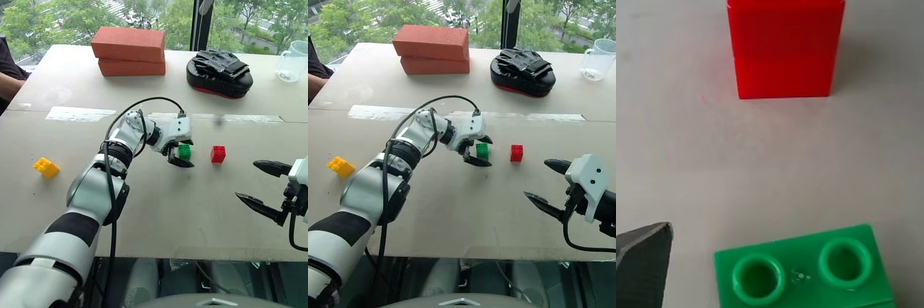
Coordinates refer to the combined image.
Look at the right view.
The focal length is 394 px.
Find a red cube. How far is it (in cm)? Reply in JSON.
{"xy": [786, 33], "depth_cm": 10.8}
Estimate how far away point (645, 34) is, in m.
0.144
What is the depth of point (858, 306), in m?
0.086
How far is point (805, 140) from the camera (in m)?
0.123
